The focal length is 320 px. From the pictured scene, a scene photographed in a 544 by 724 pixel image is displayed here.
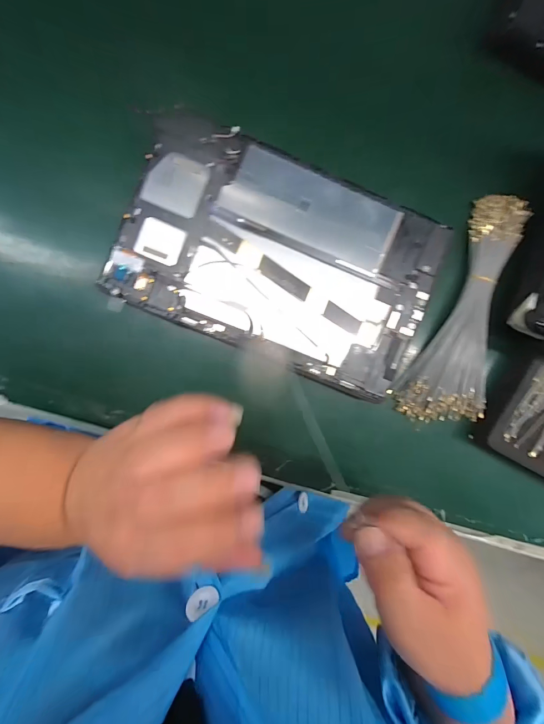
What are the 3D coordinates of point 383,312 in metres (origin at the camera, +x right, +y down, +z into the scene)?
(0.089, -0.040, 0.254)

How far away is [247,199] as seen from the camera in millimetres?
242

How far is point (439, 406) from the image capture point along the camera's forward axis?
275 millimetres

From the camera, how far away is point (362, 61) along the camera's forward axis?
351 mm

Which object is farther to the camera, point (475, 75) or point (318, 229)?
point (475, 75)

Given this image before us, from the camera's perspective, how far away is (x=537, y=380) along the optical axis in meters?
0.277

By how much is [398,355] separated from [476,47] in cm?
31.0

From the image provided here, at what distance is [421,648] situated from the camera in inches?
6.41

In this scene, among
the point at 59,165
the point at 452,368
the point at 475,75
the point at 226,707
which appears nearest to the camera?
the point at 226,707

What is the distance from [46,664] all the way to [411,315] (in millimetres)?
291

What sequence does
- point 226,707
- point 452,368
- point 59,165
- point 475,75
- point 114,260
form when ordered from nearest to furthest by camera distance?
point 226,707, point 114,260, point 452,368, point 475,75, point 59,165

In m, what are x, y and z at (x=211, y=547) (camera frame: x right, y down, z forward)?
(-0.024, 0.074, 0.127)

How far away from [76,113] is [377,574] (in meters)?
0.499

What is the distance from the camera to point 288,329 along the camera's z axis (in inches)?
9.99

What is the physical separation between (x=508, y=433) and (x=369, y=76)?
1.313 feet

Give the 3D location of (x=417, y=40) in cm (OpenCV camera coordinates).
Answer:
(14.8, -32.8, 32.4)

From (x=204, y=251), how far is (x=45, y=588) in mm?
226

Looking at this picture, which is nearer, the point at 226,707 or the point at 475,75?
the point at 226,707

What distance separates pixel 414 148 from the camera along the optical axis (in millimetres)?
358

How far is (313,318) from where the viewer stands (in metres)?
0.255

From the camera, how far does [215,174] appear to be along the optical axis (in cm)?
24.2

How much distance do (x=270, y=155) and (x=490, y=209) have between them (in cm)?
18.6

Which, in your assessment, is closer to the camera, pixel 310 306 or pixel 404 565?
pixel 404 565
